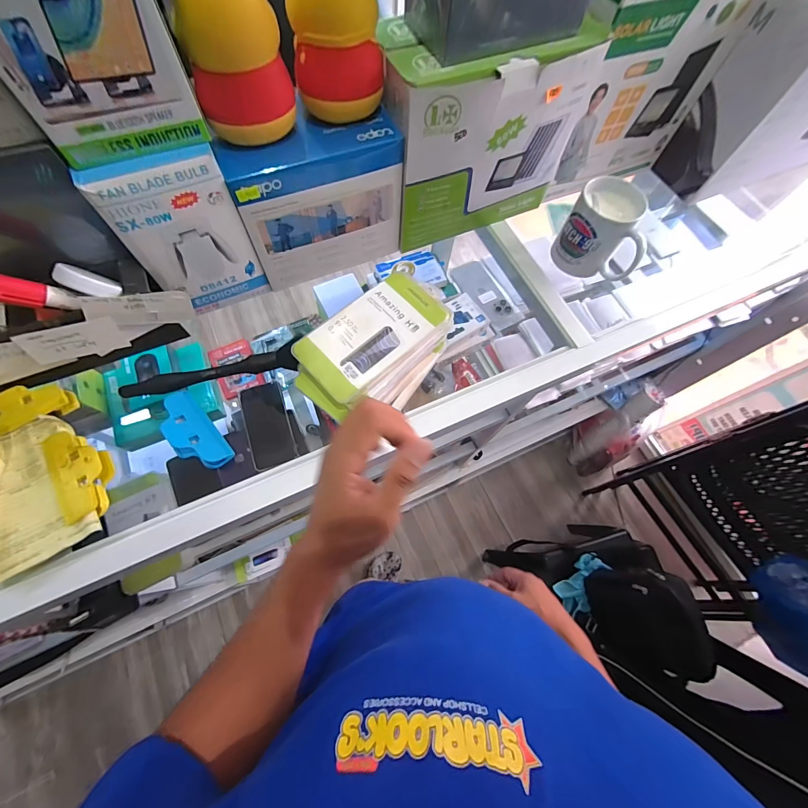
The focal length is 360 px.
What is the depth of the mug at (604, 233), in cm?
48.0
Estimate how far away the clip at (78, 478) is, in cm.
37.1
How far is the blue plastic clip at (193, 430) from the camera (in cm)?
39.3
